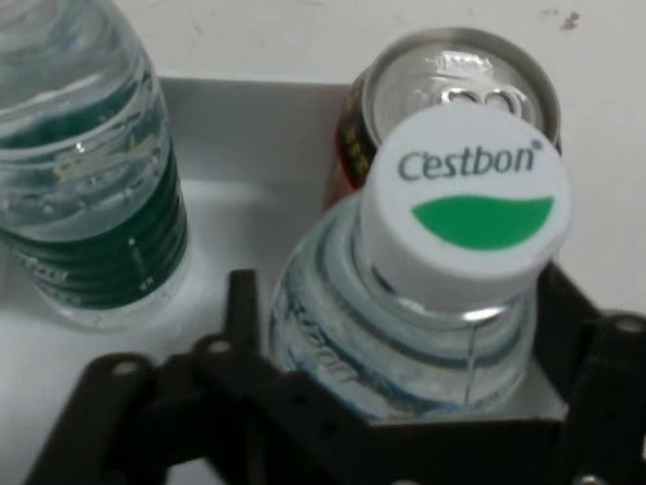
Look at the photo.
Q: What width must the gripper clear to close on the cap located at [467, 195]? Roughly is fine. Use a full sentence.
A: The cap located at [467, 195] measures 0.03 metres across.
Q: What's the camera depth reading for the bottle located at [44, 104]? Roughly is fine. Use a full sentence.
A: Seen from the camera, the bottle located at [44, 104] lies at a depth of 0.18 metres.
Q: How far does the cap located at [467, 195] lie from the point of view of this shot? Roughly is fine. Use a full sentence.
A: Relative to the camera, the cap located at [467, 195] sits at a depth of 0.12 metres.
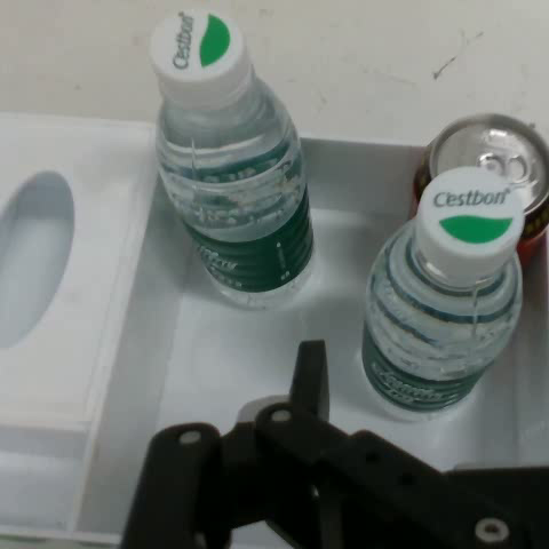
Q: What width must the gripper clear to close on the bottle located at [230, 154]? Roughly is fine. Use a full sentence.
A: The bottle located at [230, 154] measures 0.06 metres across.
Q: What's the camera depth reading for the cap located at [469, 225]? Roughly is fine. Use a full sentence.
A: Seen from the camera, the cap located at [469, 225] lies at a depth of 0.20 metres.
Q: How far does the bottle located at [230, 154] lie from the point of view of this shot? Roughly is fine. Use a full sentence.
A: Relative to the camera, the bottle located at [230, 154] sits at a depth of 0.26 metres.
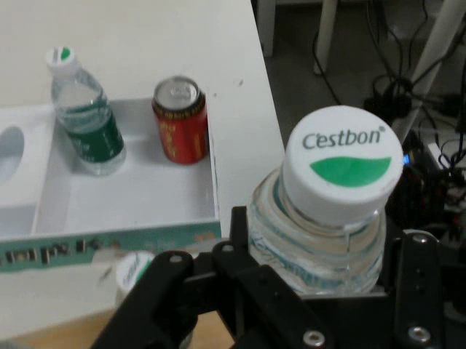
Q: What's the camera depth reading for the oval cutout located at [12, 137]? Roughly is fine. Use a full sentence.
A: Seen from the camera, the oval cutout located at [12, 137] lies at a depth of 0.57 metres.
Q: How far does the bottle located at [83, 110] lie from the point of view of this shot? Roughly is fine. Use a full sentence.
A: Relative to the camera, the bottle located at [83, 110] sits at a depth of 0.49 metres.
